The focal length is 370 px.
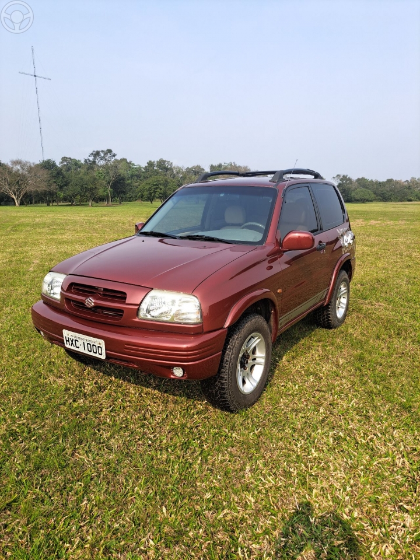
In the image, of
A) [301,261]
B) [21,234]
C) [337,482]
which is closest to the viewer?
[337,482]

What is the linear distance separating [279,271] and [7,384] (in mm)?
2712

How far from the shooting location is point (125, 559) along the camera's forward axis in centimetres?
189

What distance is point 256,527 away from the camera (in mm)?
2070

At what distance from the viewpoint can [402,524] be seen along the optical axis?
2.08m

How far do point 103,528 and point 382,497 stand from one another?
1.64m

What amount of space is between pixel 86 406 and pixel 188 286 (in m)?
1.49

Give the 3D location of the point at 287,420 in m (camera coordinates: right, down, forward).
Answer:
(0.61, 1.12, 2.98)

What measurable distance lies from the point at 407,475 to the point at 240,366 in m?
1.32

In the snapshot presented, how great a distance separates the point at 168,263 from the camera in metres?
2.86

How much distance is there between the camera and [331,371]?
377cm

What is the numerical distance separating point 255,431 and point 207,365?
724mm

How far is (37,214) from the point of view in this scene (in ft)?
102

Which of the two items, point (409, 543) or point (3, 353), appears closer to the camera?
point (409, 543)

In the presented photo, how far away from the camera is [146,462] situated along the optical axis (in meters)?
2.53

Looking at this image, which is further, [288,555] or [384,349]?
[384,349]

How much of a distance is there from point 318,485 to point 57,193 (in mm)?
77997

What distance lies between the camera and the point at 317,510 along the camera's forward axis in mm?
2186

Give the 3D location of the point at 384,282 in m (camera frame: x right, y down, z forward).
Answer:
(3.52, 0.04, 7.58)

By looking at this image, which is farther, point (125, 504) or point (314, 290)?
point (314, 290)

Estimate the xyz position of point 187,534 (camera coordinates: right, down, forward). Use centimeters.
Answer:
(-12, 138, 202)

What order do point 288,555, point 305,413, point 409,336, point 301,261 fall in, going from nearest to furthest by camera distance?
point 288,555 < point 305,413 < point 301,261 < point 409,336

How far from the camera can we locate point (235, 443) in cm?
271
